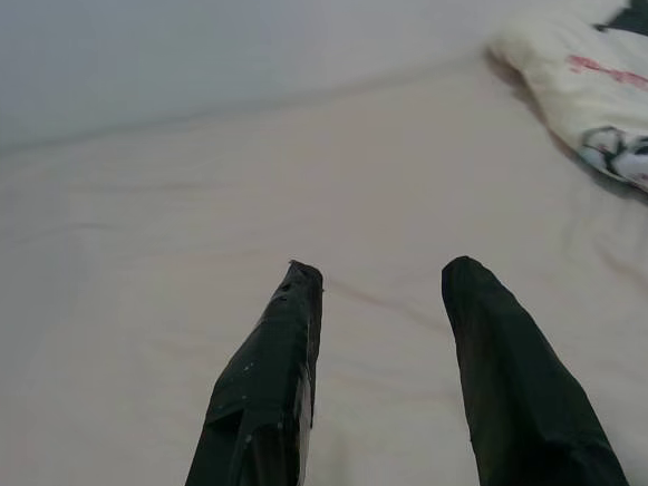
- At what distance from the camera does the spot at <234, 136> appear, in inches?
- 31.2 inches
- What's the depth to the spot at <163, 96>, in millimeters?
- 823 millimeters
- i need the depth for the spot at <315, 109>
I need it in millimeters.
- 817 millimeters
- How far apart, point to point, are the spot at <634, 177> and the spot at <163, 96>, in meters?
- 0.744 meters
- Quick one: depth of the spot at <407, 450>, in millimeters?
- 397 millimeters
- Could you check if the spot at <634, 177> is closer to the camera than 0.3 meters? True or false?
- false
